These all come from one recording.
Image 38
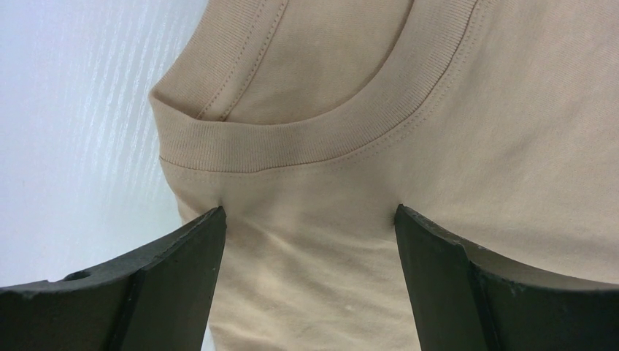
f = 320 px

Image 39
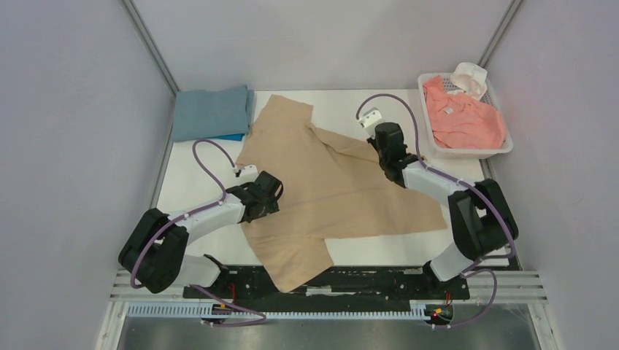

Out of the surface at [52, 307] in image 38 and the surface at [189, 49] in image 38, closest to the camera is the surface at [52, 307] in image 38.
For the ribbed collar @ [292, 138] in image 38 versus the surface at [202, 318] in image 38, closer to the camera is the surface at [202, 318] in image 38.
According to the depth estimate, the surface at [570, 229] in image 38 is 0.152m from the camera.
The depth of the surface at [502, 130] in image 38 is 0.139m.
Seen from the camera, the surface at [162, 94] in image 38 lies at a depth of 0.139m.
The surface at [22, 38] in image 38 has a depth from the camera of 0.139m.
